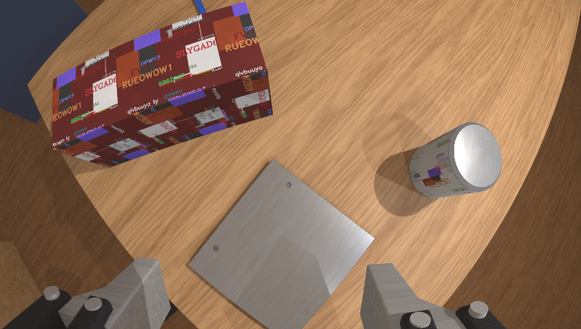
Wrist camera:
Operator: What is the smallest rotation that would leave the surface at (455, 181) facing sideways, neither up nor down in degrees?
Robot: 1
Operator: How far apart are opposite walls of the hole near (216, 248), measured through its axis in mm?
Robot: 7
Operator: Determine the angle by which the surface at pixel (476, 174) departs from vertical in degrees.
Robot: 90
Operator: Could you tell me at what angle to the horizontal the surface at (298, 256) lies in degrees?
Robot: 0
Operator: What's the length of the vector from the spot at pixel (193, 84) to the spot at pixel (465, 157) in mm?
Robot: 273
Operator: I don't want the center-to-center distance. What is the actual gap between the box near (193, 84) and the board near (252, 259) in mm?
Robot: 59
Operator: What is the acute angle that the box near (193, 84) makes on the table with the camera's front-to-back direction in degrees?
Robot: 68
